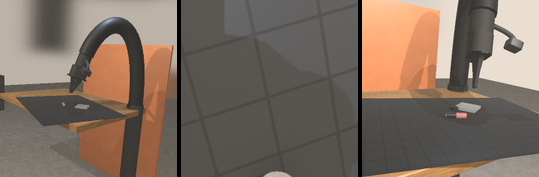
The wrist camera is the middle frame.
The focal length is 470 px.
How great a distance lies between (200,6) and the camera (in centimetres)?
18.1

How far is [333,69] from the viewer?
21.0 cm

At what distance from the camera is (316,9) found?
19.6 cm

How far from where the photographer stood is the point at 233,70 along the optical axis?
195mm

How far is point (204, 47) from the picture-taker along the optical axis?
0.615 ft
